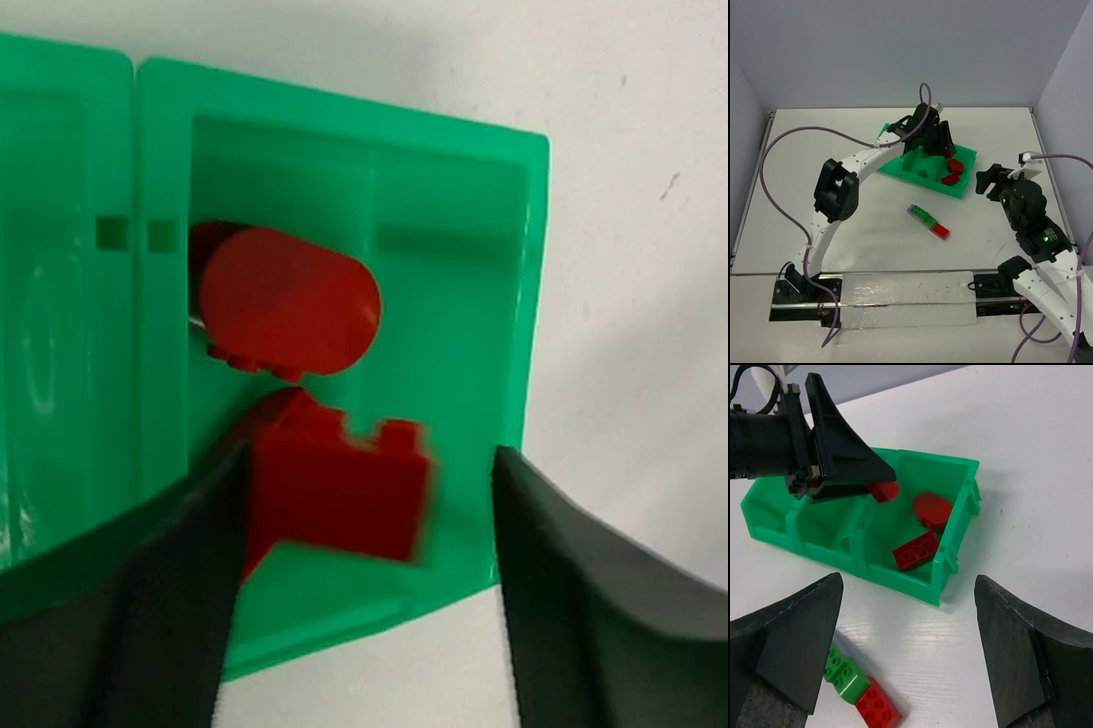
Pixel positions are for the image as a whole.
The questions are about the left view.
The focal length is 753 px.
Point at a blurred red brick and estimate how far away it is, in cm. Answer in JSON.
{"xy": [338, 483], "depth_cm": 14.0}
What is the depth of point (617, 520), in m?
0.408
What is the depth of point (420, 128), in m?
0.187
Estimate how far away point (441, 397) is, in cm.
24.6
